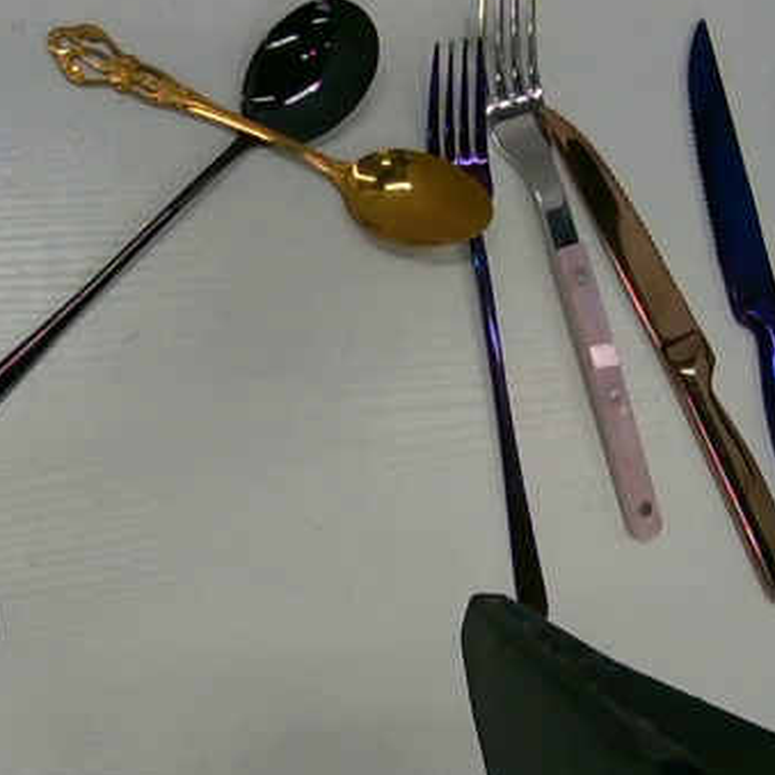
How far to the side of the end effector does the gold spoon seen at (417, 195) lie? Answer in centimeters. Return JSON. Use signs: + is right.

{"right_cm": 5.9}

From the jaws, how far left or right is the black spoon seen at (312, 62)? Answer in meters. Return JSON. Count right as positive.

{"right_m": 0.022}

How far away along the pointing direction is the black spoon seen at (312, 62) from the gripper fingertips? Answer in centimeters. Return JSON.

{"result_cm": 22.5}

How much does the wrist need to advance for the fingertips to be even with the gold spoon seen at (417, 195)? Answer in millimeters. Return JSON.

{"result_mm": 199}

